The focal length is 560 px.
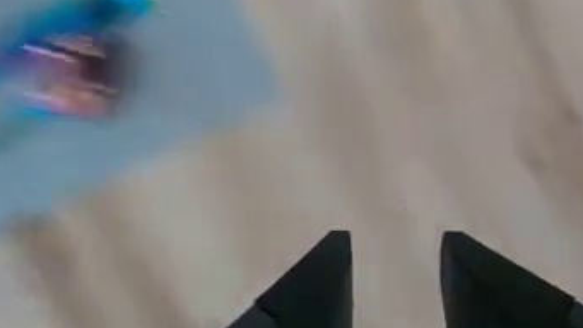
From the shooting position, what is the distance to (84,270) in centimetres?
32.3

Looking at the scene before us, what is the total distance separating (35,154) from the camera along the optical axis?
0.312 meters

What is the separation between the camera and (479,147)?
290 millimetres

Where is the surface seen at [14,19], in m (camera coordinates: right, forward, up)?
(-0.140, 0.299, 0.074)

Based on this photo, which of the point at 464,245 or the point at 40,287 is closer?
the point at 464,245

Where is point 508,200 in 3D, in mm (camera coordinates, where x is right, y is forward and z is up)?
(119, 293, -20)

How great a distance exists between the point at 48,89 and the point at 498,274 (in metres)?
0.278

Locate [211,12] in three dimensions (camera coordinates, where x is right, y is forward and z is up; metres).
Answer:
(-0.040, 0.289, 0.077)

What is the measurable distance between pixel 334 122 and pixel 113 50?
0.393 ft

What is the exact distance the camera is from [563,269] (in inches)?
11.74

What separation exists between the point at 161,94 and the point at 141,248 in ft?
0.283

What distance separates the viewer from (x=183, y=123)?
0.989 feet

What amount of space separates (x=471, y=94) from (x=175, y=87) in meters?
0.155

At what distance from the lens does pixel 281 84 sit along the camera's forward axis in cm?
29.3

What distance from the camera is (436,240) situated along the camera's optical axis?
301 millimetres

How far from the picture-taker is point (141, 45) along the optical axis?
29.5 cm

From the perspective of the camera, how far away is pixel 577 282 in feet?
0.981

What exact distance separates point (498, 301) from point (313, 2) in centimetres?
23.4

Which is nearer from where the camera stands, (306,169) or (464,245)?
(464,245)

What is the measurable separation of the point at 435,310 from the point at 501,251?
0.165ft
